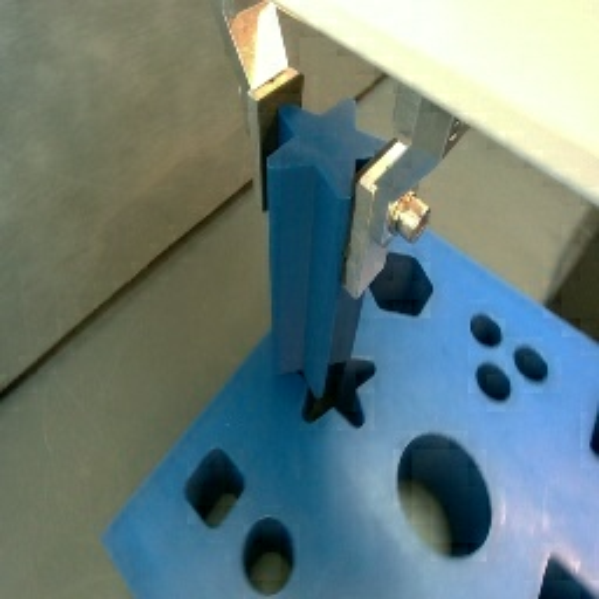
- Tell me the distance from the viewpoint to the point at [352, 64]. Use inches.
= 17.2
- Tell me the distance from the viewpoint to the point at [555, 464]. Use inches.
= 6.9
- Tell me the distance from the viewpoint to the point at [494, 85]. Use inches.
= 2.6
